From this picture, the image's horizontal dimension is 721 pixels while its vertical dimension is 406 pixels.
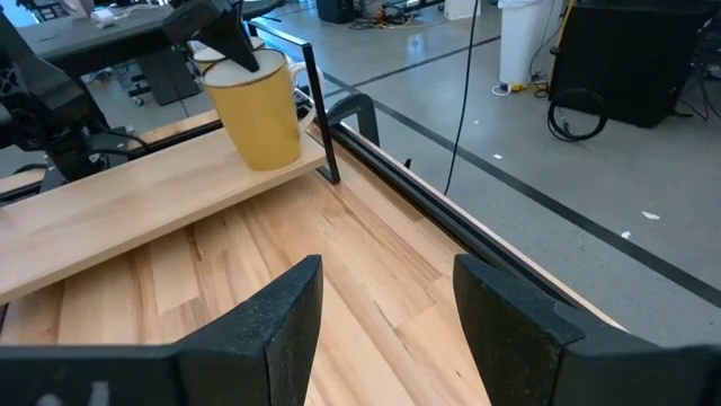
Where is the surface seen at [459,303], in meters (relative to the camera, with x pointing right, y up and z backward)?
(0.028, -0.027, -0.101)

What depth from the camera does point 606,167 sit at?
1.721 metres

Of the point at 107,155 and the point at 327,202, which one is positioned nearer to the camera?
the point at 327,202

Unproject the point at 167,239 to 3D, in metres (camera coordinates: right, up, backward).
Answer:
(-0.235, -0.043, -0.450)

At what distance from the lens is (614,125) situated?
200.7 cm

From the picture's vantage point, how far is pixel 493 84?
263.3cm

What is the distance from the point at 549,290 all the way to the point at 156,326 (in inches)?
14.15

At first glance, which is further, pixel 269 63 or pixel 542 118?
pixel 542 118

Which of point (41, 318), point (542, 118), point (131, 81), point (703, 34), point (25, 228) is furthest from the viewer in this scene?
point (131, 81)

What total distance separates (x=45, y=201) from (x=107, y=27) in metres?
0.581

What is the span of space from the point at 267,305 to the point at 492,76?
3.052m

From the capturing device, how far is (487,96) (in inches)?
98.35

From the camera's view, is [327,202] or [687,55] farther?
[687,55]

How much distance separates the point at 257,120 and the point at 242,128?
2.2cm

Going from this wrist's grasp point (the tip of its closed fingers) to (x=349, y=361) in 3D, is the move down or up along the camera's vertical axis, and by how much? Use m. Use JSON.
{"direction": "down", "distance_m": 0.109}

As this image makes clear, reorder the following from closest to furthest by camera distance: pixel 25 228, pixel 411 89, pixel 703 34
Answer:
pixel 25 228, pixel 703 34, pixel 411 89

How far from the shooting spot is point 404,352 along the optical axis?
0.297 m

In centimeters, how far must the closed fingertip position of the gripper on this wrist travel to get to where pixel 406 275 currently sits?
25.7

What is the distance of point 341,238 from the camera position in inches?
16.22

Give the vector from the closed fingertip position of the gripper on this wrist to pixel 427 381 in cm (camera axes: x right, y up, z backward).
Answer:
(4.2, -11.6, -16.7)

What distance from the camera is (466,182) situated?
1.770 metres

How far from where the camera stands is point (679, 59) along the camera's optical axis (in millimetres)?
1748

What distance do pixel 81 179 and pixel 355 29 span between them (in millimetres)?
4285

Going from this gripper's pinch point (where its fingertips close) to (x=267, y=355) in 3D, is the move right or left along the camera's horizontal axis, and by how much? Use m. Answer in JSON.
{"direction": "left", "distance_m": 0.025}

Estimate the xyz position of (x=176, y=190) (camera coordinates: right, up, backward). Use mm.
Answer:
(-223, 18, -449)

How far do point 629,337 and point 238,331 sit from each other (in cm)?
6.6

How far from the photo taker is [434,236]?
0.395 metres
